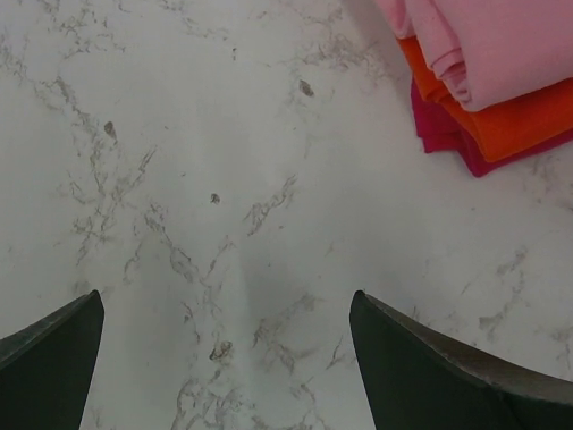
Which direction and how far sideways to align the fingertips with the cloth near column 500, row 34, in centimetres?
9.5 right
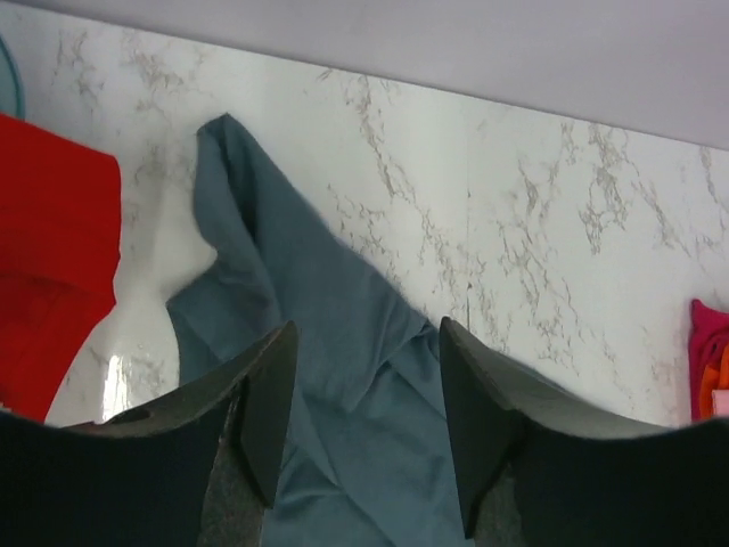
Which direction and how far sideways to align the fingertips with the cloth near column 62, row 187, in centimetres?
15.1 left
